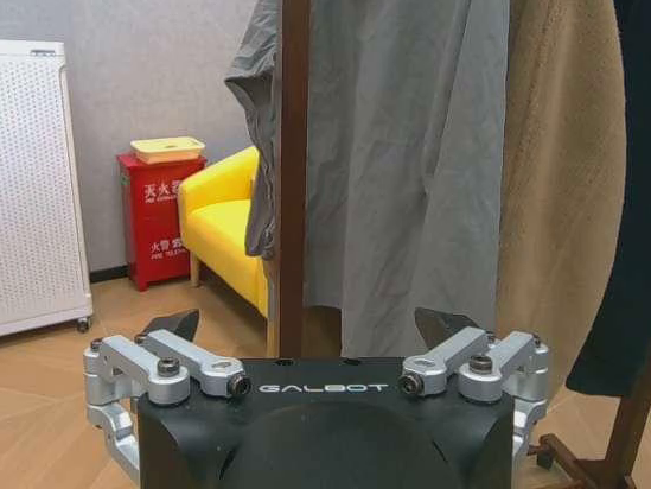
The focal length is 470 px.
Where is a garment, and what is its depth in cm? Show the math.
Position in the image: (565, 103)
Endpoints: (504, 152), (624, 157)
Size in pixels = sqrt((624 - 504)^2 + (157 - 152)^2) = 120 px
Real size: about 10.1 cm
Distance = focal length * real size / size in pixels = 470 * 10.1 / 120 = 39.6 cm
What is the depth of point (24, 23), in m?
1.786
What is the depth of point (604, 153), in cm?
40.7
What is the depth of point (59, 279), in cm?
164.3
